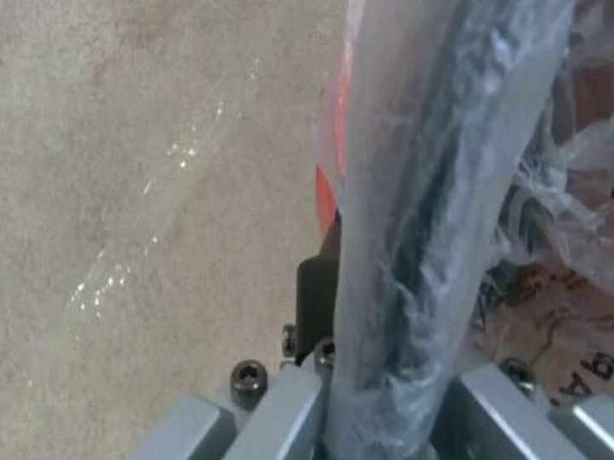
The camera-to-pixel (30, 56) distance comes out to 481 millimetres.
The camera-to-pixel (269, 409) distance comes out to 80 millimetres.
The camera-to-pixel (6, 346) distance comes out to 444 millimetres.
